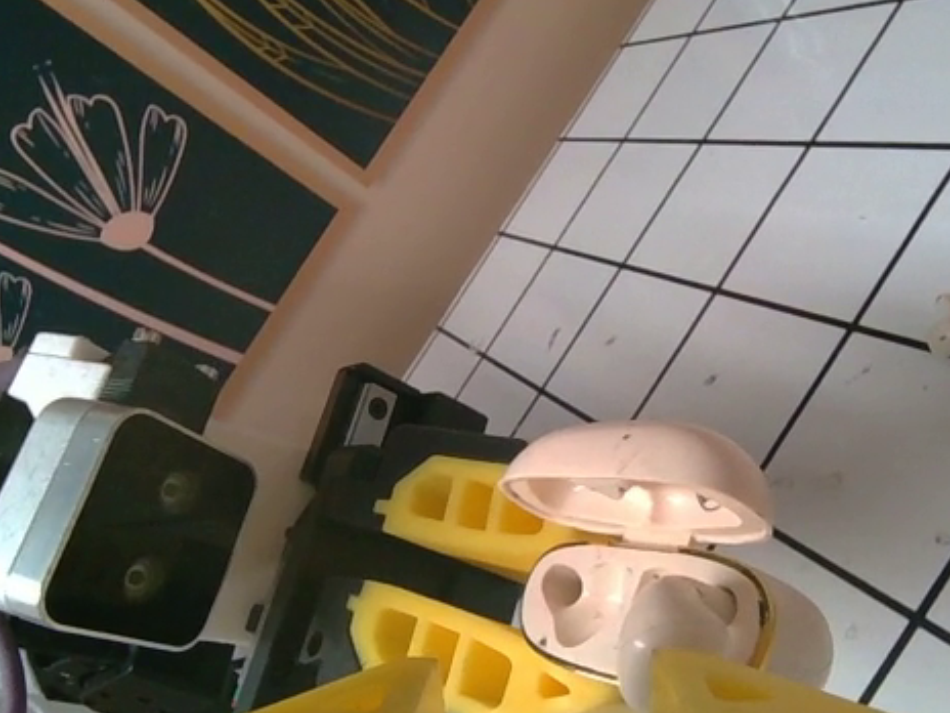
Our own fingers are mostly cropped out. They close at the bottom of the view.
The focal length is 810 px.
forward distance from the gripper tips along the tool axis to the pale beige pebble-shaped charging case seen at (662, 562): 4.1 cm
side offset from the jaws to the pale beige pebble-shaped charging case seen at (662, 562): 2.1 cm right
